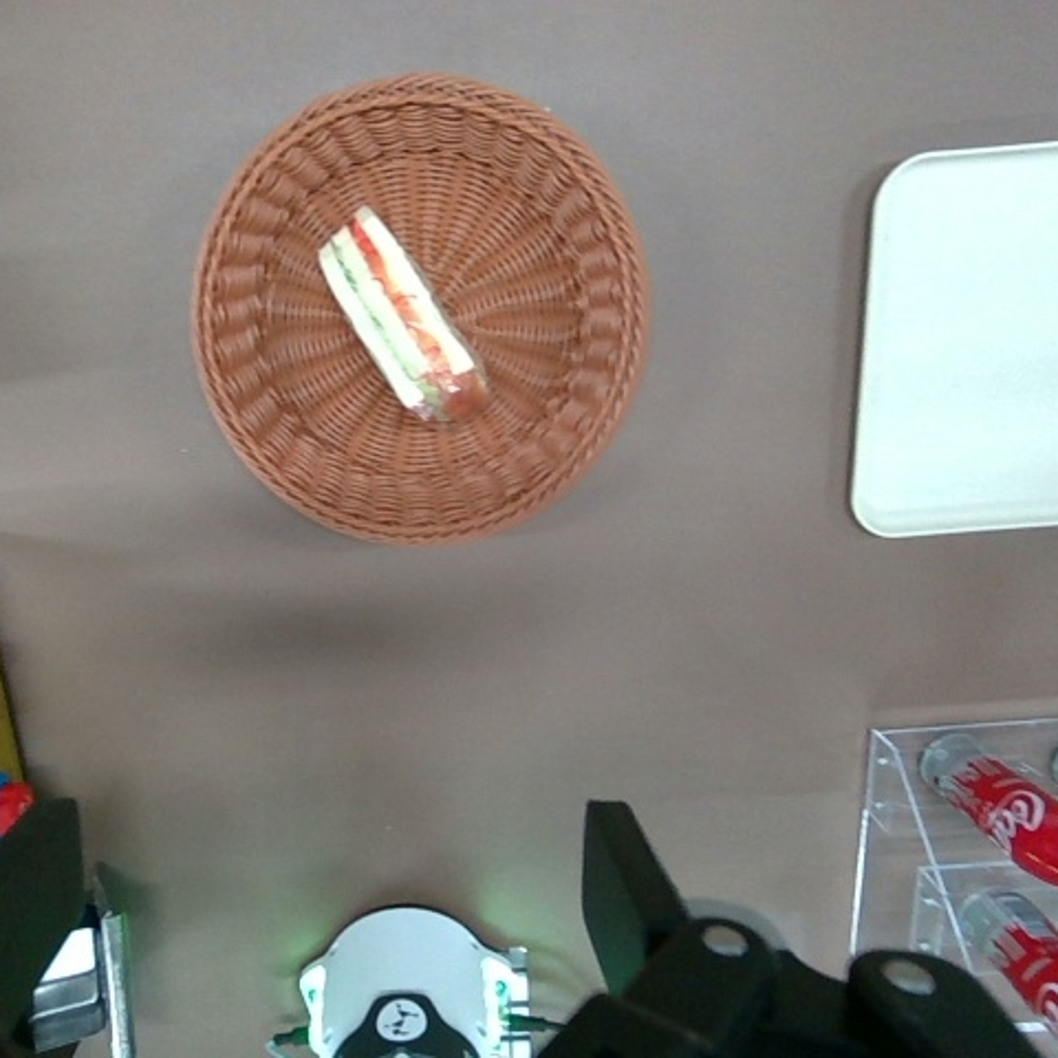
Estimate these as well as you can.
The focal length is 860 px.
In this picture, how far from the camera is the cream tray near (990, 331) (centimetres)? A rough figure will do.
60 cm
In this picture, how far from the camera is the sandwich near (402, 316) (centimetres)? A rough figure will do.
52 cm
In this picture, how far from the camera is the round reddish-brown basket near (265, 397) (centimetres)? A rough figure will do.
59 cm
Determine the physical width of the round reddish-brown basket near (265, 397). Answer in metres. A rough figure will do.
0.29 m
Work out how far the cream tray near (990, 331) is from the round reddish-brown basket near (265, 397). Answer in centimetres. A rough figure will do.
51 cm
